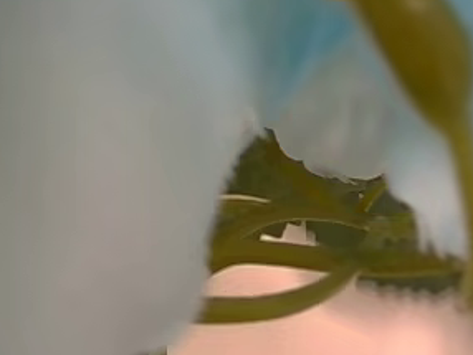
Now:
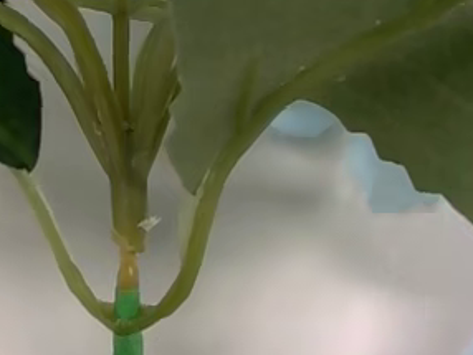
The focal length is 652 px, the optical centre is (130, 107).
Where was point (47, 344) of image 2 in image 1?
[437, 344]
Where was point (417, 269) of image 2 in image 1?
out of view
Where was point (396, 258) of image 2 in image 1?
out of view
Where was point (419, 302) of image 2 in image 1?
out of view
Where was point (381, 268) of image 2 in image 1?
out of view
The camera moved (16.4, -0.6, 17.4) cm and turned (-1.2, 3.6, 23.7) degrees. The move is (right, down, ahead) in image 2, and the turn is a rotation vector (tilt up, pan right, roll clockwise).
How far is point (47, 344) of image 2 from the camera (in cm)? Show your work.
In image 1: (437, 344)
Lens distortion: small
Corrected for the turn = (437, 344) rotated by (1.2, -3.6, -23.7) degrees = (451, 192)
Disparity in x = 451 - 47 = 404 px
Pixels from centre = 451 - 130 = 321 px
Depth = (focal length * move right - pixels from centre * move ahead) / disparity = (652 * 16.4 - 321 * 17.4) / 404 = (10692.8 - 5585.4) / 404 = 5107.4 / 404 = 12.6 cm
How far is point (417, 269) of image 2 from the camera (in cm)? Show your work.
In image 1: out of view, so can't triangulate
Depth by eye: about 13.1 cm
